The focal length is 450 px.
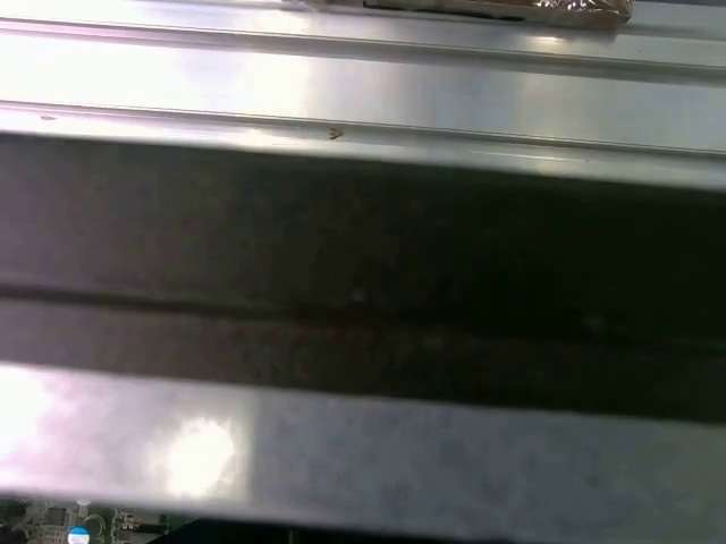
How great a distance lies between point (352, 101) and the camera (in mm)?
209

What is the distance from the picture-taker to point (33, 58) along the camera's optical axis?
20.8 cm

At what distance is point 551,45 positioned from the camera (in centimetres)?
20.9

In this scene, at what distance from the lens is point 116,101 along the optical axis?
20.8cm

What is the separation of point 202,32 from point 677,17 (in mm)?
224

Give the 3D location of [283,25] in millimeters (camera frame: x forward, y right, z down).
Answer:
(209, -36, -118)

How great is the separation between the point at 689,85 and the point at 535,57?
0.240ft

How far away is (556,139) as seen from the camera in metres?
0.207

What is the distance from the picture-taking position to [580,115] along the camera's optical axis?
209 mm

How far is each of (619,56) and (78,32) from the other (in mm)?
254

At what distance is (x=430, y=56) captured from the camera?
0.689 ft

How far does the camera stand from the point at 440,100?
21.0 cm

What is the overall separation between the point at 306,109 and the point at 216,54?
0.050 m

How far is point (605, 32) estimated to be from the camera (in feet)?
0.684

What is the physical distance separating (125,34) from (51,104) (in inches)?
1.87

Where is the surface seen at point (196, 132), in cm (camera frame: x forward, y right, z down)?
(20.9, -7.6, -6.8)

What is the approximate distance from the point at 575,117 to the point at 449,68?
0.207 feet

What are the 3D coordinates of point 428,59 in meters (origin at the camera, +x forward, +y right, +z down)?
(0.210, 0.032, -0.102)
